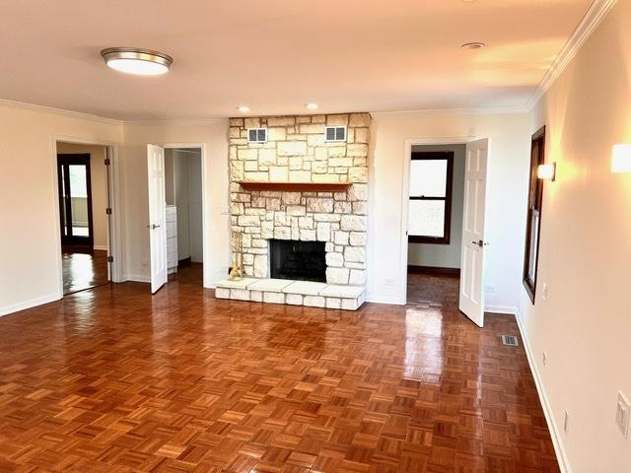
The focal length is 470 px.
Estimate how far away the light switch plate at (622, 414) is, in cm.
155.9
